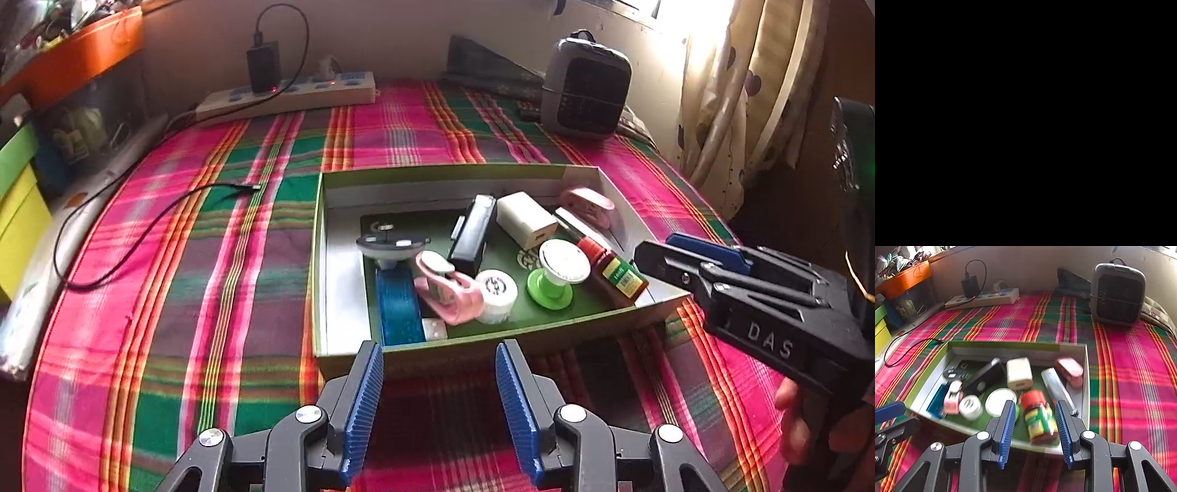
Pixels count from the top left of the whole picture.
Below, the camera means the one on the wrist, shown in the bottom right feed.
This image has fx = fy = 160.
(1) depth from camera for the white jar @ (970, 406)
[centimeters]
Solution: 18.3 cm
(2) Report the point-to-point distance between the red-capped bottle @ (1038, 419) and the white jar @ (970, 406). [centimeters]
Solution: 8.8 cm
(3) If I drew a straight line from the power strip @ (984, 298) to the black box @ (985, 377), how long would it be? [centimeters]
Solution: 32.4 cm
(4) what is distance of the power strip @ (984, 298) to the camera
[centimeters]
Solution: 43.4 cm
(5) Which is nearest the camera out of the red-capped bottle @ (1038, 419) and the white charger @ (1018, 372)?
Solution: the red-capped bottle
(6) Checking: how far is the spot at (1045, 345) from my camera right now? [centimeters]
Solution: 22.6 cm
